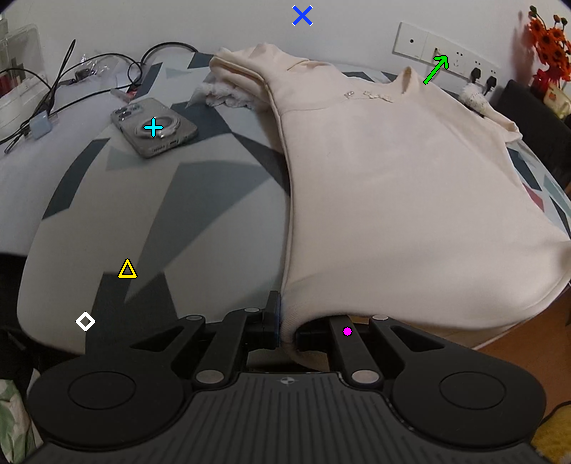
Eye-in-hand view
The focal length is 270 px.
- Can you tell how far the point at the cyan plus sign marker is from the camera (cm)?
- approx. 27.7 centimetres
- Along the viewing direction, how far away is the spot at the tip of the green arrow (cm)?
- approx. 49.9 centimetres
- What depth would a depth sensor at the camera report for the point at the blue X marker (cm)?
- approx. 42.8 centimetres
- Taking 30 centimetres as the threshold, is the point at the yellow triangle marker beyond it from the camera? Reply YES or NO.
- NO
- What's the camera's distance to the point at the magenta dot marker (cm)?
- approx. 8.5 centimetres
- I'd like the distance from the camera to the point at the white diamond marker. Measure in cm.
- approx. 14.3 centimetres
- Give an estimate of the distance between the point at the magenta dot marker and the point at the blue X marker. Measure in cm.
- approx. 61.8 centimetres
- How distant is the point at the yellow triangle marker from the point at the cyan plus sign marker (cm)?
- approx. 19.3 centimetres
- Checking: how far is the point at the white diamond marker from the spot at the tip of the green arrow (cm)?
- approx. 86.7 centimetres
